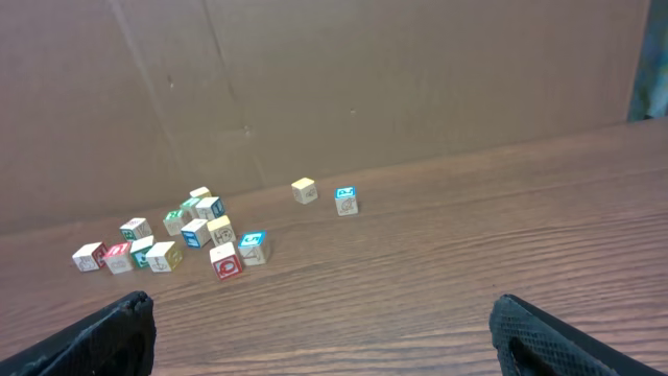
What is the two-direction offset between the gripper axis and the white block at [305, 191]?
Left: 4.4cm, down: 16.1cm.
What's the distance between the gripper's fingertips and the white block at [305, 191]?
44.9cm.
